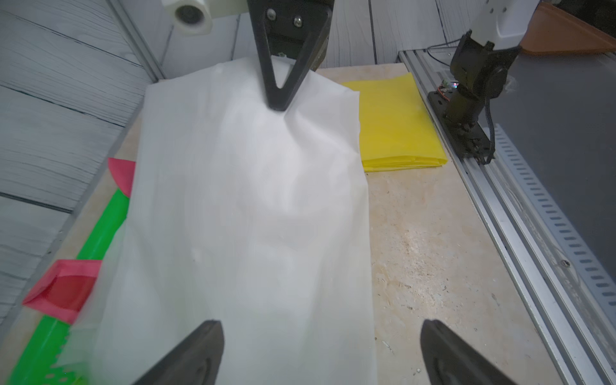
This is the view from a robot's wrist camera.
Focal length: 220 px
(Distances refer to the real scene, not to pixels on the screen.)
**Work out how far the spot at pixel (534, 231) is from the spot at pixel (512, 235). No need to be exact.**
4 cm

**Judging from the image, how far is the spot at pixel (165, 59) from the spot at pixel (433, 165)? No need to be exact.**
73 cm

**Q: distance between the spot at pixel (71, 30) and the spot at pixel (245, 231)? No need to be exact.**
62 cm

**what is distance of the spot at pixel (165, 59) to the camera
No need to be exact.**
59 cm

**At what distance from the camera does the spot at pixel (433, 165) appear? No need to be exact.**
40 cm

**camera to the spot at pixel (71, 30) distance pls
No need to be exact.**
43 cm

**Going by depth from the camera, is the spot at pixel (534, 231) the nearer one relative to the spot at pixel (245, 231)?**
no

